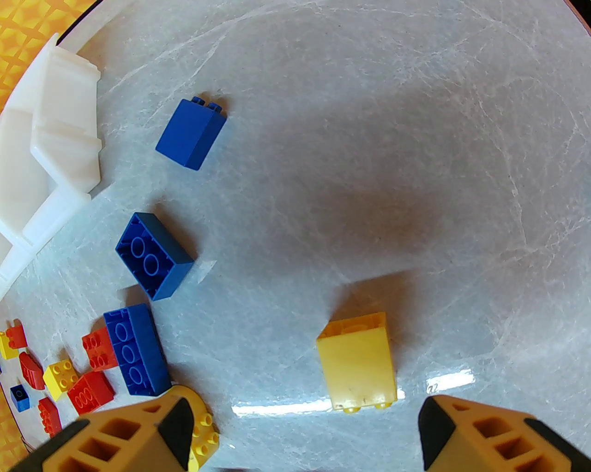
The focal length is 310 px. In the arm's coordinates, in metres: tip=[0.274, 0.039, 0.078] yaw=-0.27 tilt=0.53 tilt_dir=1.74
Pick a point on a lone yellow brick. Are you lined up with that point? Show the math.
Lone yellow brick: pixel (358, 359)
Where the gripper would land: (328, 362)
Gap right in the image ≈ 0.013 m
Gap up in the image ≈ 0.003 m
Image right, in the arm's axes = (cos(yaw), sin(yaw)) = (cos(-0.27), sin(-0.27)) = (0.964, -0.267)
Image up, in the arm's axes = (-sin(yaw), cos(yaw)) = (0.267, 0.964)
Move = gap right * image right + gap up * image up = 0.013 * (0.964, -0.267) + 0.003 * (0.267, 0.964) = (0.013, -0.001) m
New position = tip + move = (0.274, 0.039) + (0.013, -0.001) = (0.287, 0.038) m
Distance to move = sqrt(0.013^2 + (-0.001)^2) = 0.013 m
Lined up (within 0.02 m)? 0.013 < 0.02, so yes
